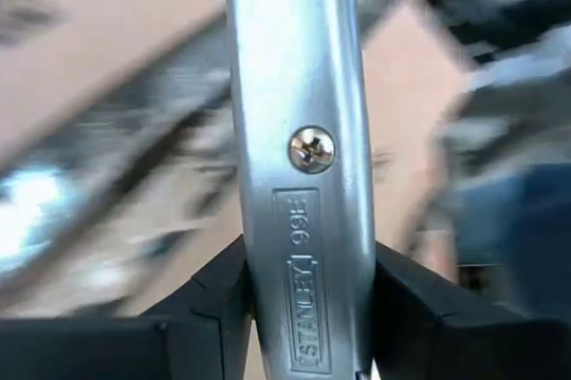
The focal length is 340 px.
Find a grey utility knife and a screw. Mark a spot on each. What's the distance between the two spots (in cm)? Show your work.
Grey utility knife: pixel (299, 111), depth ≈ 7.1 cm
Screw: pixel (311, 144), depth ≈ 7.2 cm
Gap in the image plane ≈ 0.7 cm
Depth gap = 7.2 - 7.1 = 0.1 cm
Total distance = √(gap in the image plane² + depth gap²) = √(0.7² + 0.1²) = 0.7 cm
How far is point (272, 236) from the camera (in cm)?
7.7
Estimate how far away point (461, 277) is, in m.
0.389
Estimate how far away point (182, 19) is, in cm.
19.2
